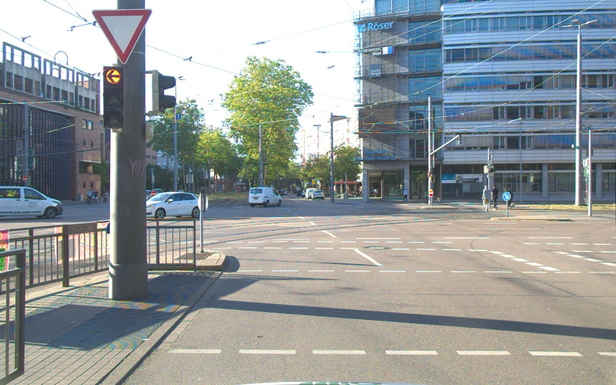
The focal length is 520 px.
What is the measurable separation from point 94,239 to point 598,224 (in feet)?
69.1

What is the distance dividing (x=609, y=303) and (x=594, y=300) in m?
0.24

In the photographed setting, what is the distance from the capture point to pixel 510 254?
12.9 meters

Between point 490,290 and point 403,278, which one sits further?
point 403,278

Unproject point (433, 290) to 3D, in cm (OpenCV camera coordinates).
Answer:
(190, 151, 813)

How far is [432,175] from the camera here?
191 feet

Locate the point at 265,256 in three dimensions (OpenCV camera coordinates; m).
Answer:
(-1.13, 1.52, 12.34)

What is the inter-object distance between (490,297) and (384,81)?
5842 centimetres

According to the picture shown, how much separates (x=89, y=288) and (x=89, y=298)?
0.77 m

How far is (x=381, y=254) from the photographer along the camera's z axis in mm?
12721

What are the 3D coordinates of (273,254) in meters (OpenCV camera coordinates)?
(-0.96, 1.51, 12.54)

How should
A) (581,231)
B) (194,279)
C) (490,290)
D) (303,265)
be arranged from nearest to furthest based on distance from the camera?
(490,290), (194,279), (303,265), (581,231)

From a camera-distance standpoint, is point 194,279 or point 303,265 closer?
point 194,279

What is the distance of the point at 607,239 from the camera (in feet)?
55.4

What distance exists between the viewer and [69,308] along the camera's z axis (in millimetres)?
6730

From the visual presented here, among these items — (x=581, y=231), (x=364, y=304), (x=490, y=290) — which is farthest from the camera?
(x=581, y=231)

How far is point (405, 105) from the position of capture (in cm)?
6265

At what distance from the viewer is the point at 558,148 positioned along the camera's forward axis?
59.1 meters

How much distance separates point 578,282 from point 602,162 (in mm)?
58656

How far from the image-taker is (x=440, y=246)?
1460 centimetres

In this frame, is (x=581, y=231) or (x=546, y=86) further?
(x=546, y=86)

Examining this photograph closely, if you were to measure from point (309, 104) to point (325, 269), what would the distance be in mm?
64415

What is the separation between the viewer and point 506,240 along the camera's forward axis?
641 inches
